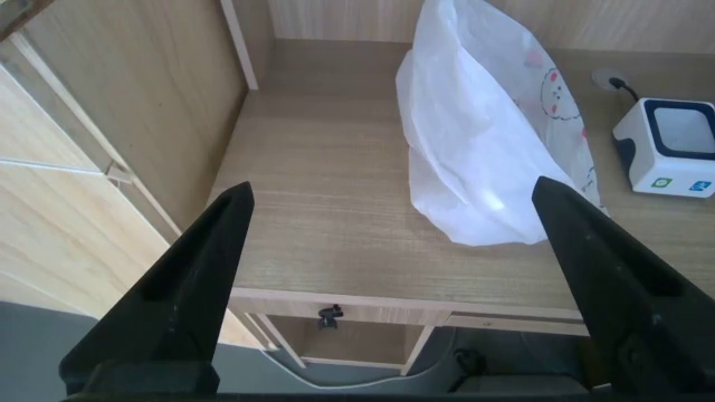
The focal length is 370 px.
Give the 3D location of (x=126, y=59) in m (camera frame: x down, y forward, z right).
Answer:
(-0.137, 0.335, -0.211)

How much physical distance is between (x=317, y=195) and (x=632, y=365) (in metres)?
0.39

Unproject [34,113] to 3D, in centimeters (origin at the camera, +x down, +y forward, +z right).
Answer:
(-7.3, 27.9, -24.7)

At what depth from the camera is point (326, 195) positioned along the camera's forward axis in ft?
1.49

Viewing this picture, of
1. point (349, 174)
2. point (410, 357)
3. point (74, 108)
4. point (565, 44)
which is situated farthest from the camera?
point (410, 357)

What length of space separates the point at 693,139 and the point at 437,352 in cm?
76.4

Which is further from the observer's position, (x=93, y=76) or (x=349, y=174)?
(x=349, y=174)

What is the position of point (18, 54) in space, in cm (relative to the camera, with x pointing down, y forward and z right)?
(-10.5, 24.8, -23.0)

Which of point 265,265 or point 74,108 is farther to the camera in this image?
point 265,265

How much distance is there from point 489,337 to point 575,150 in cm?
73.5

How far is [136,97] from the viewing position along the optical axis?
13.93 inches

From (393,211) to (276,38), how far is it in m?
0.40

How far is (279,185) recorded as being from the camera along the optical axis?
18.25 inches

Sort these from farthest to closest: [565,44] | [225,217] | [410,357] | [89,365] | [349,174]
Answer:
[410,357], [565,44], [349,174], [225,217], [89,365]

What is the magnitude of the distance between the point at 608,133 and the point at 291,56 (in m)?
0.50

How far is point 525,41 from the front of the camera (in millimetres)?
482

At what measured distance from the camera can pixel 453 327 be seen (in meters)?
1.04

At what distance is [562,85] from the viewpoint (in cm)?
46.6

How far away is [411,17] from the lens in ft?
1.95

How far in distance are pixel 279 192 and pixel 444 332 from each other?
2.507ft

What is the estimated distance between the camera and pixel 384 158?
49.0 centimetres

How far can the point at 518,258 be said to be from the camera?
16.14 inches

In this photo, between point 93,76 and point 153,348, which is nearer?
point 153,348
